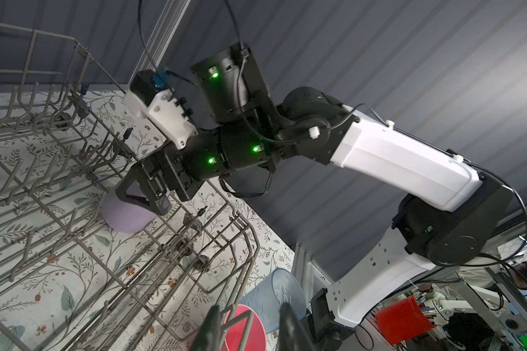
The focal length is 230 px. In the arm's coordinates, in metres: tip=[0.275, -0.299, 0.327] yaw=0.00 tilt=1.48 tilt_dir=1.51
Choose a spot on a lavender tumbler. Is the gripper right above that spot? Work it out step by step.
Lavender tumbler: pixel (128, 217)
Spot straight below the gripper: below the picture
Gap right in the picture ≈ -0.063 m
Gap up in the picture ≈ 0.218 m
Picture right, in the arm's axes = (cos(yaw), sin(yaw)) = (cos(0.00), sin(0.00)) = (1.000, 0.000)
Picture up, in the arm's axes = (-sin(yaw), cos(yaw)) = (0.000, 1.000)
Move = gap right × picture right + gap up × picture up = -0.063 × (1.000, 0.000) + 0.218 × (0.000, 1.000) = (-0.063, 0.218) m
New position = tip + move = (0.275, -0.299) + (-0.063, 0.218) = (0.212, -0.081) m
Length of the move = √((-0.063)² + 0.218²) = 0.227 m
Lined up (within 0.02 m)? 0.227 ≥ 0.02, so no
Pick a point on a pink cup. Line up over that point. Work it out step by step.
Pink cup: pixel (255, 349)
Spot straight below the gripper: below the picture
Gap right in the picture ≈ 0.187 m
Gap up in the picture ≈ 0.116 m
Picture right, in the arm's axes = (cos(yaw), sin(yaw)) = (cos(0.00), sin(0.00)) = (1.000, 0.000)
Picture up, in the arm's axes = (-sin(yaw), cos(yaw)) = (0.000, 1.000)
Move = gap right × picture right + gap up × picture up = 0.187 × (1.000, 0.000) + 0.116 × (0.000, 1.000) = (0.187, 0.116) m
New position = tip + move = (0.275, -0.299) + (0.187, 0.116) = (0.462, -0.183) m
Length of the move = √(0.187² + 0.116²) = 0.220 m
Lined up before the move (within 0.02 m)? 0.220 ≥ 0.02, so no
